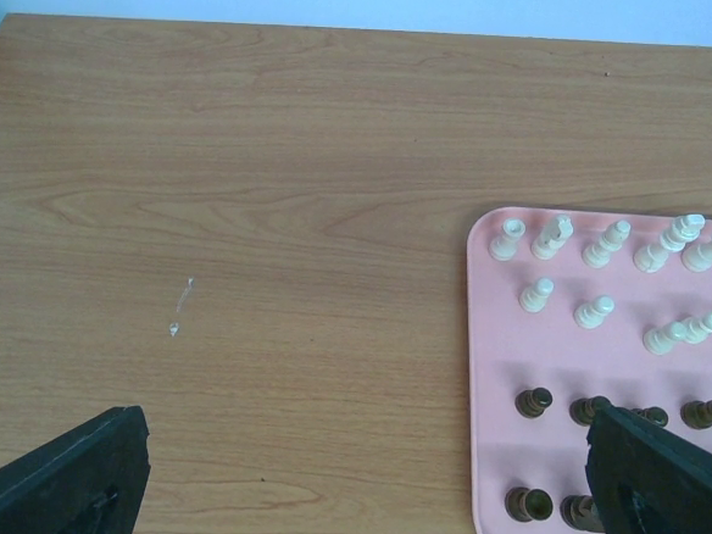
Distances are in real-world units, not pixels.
What distance separates the spot at pixel (295, 516) from the spot at pixel (691, 48)?

0.49 metres

Distance of the spot at pixel (515, 106) from the lens?

0.38 metres

From the camera's point of view, is the spot at pixel (691, 48) more than 0.6 metres away?

No

